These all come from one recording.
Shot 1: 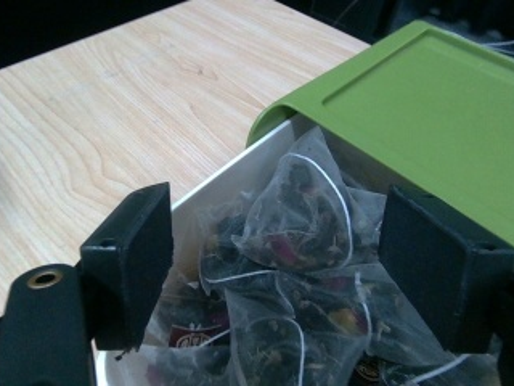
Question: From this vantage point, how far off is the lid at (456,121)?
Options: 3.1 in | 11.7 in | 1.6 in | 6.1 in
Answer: 6.1 in

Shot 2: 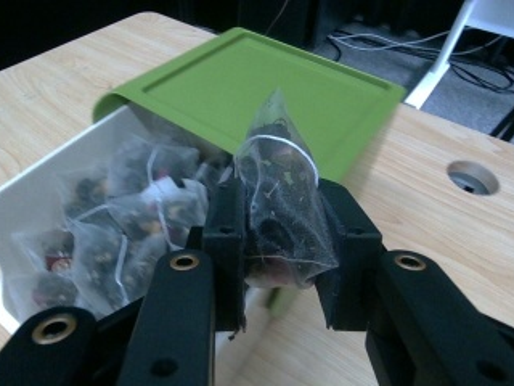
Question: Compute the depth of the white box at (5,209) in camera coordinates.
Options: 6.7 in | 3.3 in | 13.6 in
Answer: 6.7 in

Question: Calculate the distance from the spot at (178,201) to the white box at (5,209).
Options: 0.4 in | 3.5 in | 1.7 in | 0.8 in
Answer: 3.5 in

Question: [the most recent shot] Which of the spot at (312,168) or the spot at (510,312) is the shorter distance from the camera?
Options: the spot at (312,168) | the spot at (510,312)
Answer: the spot at (312,168)

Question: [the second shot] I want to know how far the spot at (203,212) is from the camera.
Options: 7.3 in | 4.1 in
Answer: 7.3 in

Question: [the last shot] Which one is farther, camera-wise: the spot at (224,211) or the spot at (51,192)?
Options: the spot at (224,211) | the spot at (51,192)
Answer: the spot at (51,192)

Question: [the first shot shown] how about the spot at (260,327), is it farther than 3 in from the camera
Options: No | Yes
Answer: Yes

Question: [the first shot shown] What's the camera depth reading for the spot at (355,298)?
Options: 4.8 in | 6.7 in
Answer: 4.8 in

